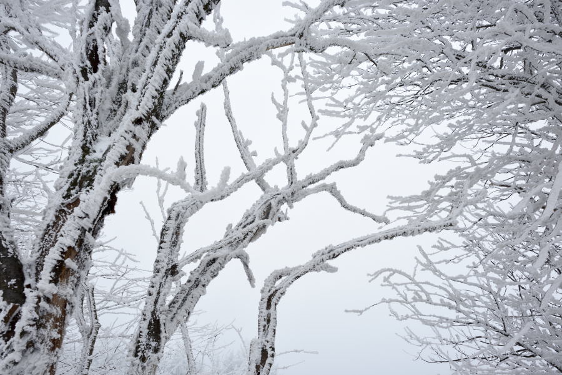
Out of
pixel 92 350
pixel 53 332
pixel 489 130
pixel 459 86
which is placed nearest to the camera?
pixel 53 332

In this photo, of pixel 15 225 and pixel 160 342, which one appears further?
pixel 15 225

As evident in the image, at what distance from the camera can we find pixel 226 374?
678 centimetres

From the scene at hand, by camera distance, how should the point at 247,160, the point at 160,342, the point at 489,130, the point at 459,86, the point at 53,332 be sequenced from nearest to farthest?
the point at 53,332
the point at 160,342
the point at 247,160
the point at 459,86
the point at 489,130

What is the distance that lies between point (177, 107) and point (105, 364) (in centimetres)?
685

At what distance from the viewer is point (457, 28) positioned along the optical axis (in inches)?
88.8

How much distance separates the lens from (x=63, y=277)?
956mm

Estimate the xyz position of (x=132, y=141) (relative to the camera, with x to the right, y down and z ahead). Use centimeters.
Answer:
(-53, -16, 103)

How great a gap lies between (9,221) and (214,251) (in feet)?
2.47

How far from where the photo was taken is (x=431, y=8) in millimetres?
1948

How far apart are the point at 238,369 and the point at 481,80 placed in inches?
289

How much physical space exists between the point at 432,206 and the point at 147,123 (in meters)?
2.71

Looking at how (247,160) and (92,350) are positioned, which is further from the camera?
(92,350)

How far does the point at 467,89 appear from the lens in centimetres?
169

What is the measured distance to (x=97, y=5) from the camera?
1.09 m

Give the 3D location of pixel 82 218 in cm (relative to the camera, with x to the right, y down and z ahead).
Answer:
(-68, 10, 98)

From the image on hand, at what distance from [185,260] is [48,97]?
351cm

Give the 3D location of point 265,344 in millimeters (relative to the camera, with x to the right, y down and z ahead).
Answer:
(-87, 856, 1564)

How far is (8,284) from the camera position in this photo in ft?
2.89

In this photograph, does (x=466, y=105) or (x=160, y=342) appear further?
(x=466, y=105)

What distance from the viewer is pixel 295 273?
159 centimetres

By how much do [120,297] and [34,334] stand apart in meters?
4.84

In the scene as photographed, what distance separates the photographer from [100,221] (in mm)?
1072
